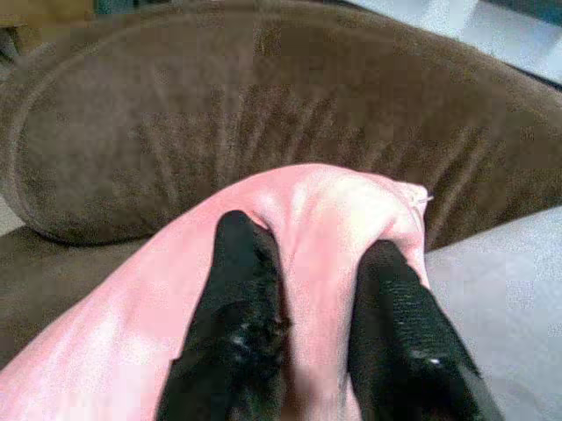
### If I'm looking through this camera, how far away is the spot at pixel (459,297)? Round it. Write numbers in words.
twenty-three centimetres

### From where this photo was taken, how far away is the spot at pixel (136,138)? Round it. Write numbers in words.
forty-seven centimetres

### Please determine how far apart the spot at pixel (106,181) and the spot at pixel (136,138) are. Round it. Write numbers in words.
seven centimetres

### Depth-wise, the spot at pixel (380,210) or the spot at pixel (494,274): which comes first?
the spot at pixel (380,210)

